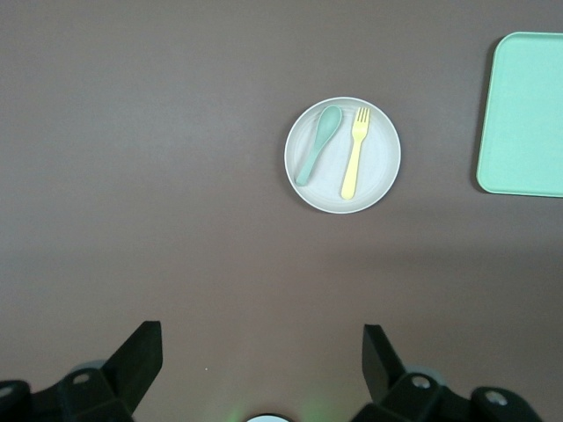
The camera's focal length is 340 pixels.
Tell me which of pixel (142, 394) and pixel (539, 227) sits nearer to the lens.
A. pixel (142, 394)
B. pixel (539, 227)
A
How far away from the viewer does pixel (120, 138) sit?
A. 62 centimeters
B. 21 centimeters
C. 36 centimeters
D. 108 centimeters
A
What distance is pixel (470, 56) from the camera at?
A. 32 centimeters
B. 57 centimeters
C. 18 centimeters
B
